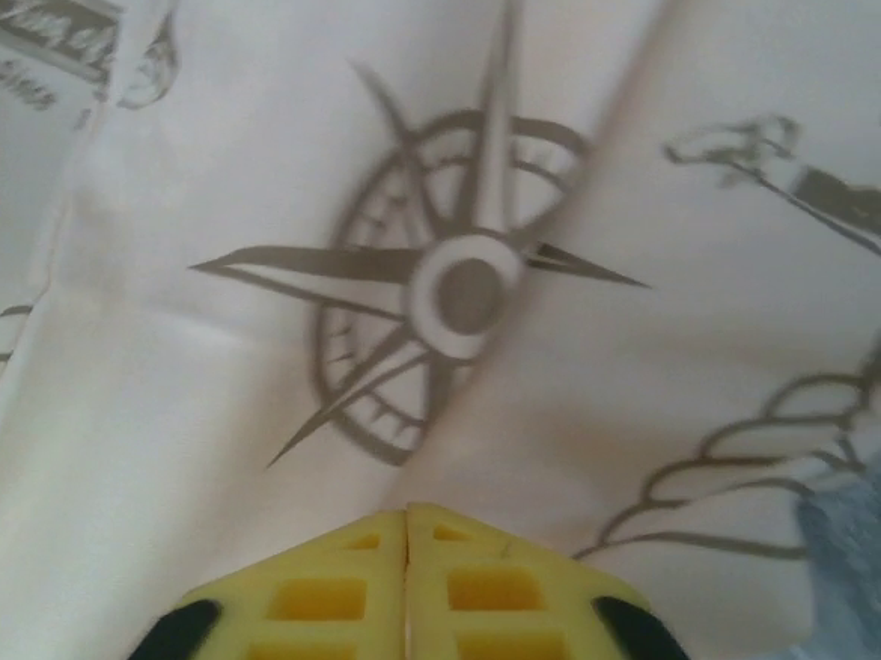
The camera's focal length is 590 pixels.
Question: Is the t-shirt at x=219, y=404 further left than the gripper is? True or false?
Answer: true

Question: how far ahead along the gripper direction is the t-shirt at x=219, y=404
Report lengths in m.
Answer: approx. 0.038 meters

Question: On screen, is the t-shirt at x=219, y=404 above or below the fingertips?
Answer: above

